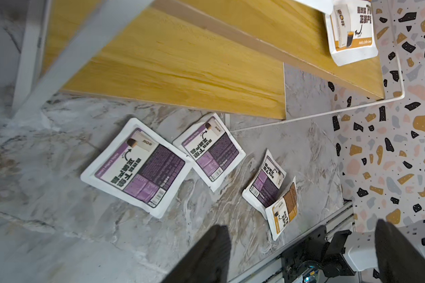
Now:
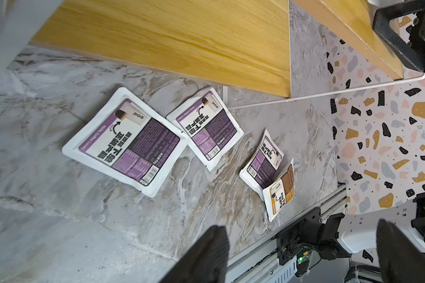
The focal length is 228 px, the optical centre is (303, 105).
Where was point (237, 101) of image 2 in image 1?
[239, 124]
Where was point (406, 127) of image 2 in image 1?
[409, 141]
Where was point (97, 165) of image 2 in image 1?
[111, 190]
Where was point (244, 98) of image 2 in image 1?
[245, 121]
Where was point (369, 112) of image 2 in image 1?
[371, 127]
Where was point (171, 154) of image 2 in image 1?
[177, 176]
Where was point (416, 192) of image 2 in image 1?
[423, 208]
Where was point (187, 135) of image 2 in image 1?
[191, 158]
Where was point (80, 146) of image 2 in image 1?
[96, 173]
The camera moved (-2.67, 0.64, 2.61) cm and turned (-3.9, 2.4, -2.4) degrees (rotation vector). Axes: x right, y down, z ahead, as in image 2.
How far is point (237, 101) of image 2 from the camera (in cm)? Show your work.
Match in image 1: (239, 124)
Lens distortion: small
Corrected for the turn = (239, 124) rotated by (3.9, -2.4, 2.4) degrees = (228, 106)
Disparity in x = 228 - 237 = -9 px, too small to triangulate
Depth ≈ 48.9 cm
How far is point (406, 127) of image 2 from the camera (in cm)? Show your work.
Match in image 1: (409, 141)
Lens distortion: small
Corrected for the turn = (409, 141) rotated by (3.9, -2.4, 2.4) degrees = (395, 129)
Disparity in x = 395 - 406 = -11 px
Pixels from centre = 395 - 303 = 92 px
Depth = (focal length × move right - pixels from centre × move ahead) / disparity = (228 × (-2.67) - 92 × 2.61) / (-11) = (-608.76 - 240.12) / (-11) = -848.88 / (-11) = 77.2 cm
